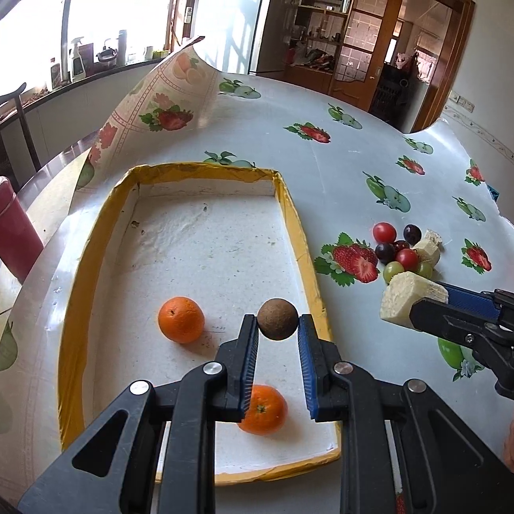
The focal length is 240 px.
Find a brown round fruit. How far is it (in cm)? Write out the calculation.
Location: (278, 324)
Endpoints: (262, 304), (292, 334)
Apparent size = sqrt((292 - 262)^2 + (334 - 304)^2) = 42 px
Real size ≈ 2.0 cm
Distance from the camera = focal length * real size / apparent size = 240 * 2.0 / 42 = 11.4 cm
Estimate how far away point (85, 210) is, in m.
0.225
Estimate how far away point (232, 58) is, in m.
1.078
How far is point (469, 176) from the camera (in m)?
0.457
